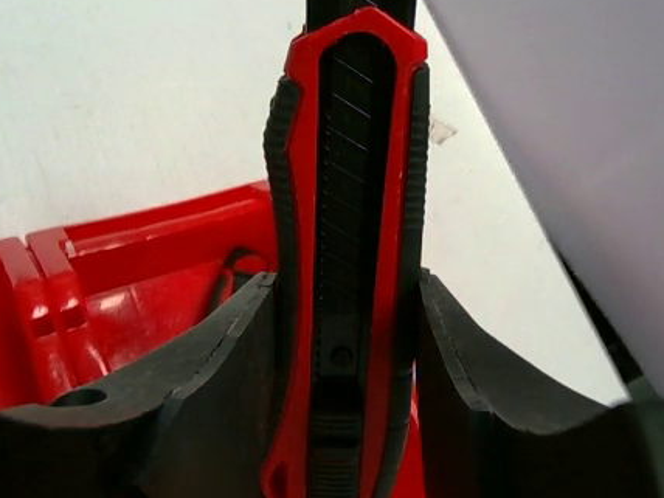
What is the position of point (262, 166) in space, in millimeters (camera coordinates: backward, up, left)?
(-361, 49, 40)

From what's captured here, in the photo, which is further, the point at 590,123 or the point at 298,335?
the point at 590,123

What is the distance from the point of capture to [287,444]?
135mm

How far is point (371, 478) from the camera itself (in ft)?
0.455

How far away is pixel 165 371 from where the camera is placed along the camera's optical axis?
89 mm

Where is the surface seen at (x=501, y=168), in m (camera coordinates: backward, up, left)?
(-0.434, 0.059, -0.124)

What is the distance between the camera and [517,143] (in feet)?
1.484

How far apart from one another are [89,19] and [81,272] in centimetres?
17.5

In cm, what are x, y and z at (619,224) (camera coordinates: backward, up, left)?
(-40.1, 1.7, -19.7)

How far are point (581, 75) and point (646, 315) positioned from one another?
171 mm

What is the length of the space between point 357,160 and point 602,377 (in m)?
0.336

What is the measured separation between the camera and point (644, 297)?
0.403 m

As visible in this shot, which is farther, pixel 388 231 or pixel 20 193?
pixel 20 193

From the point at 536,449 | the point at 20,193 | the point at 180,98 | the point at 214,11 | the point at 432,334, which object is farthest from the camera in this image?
the point at 214,11

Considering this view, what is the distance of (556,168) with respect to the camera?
0.431 metres

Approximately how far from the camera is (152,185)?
13.07 inches

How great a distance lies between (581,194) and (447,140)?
10.3 centimetres

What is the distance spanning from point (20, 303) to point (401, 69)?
0.163 m

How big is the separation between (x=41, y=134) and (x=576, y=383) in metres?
0.344

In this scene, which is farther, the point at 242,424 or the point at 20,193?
the point at 20,193

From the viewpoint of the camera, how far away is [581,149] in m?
0.409

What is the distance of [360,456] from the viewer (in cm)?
13.7

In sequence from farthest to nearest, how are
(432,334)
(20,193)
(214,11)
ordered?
1. (214,11)
2. (20,193)
3. (432,334)
